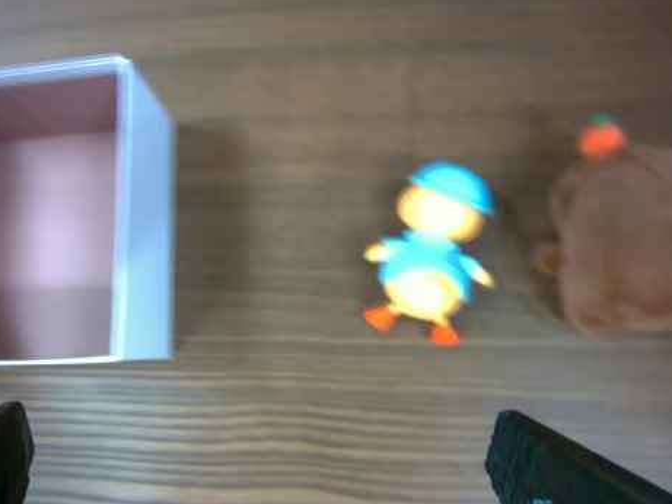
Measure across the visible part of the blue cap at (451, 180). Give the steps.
Physical size: about 4.7 cm
Edge pixels: (423, 169), (492, 197)
Size in the image = sqrt((492 - 423)^2 + (197 - 169)^2) = 74 px
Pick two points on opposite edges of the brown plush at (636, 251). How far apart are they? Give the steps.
Physical size: about 10.8 cm
Edge pixels: (636, 146), (636, 329)
Size in the image = 329 - 146 = 183 px
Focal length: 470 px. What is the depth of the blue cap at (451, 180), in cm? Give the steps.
Depth = focal length * physical size / size in the image = 470 * 4.7 / 74 = 29.9 cm
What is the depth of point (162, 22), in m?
0.408
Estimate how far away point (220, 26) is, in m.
0.400
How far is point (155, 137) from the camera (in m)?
0.344
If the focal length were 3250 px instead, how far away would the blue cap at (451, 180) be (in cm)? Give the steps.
Depth = focal length * physical size / size in the image = 3250 * 4.7 / 74 = 206.4 cm
